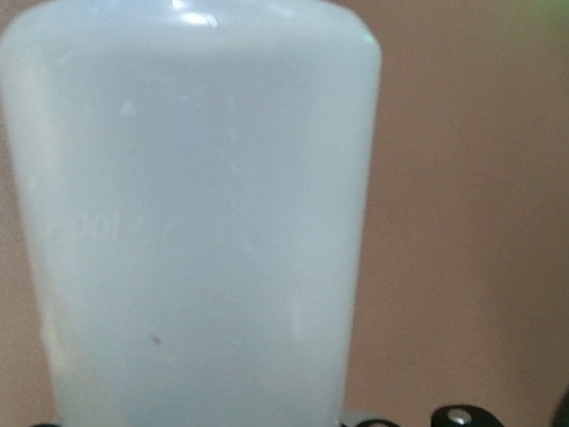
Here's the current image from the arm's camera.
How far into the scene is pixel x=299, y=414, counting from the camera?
10.7 centimeters
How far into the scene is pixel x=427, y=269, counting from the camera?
34.2 centimeters
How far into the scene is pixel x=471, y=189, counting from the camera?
36.5 centimeters
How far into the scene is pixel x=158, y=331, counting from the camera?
9.3 centimeters
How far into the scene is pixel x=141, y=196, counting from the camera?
8.8 centimeters
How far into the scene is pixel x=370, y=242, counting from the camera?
33.0 centimeters
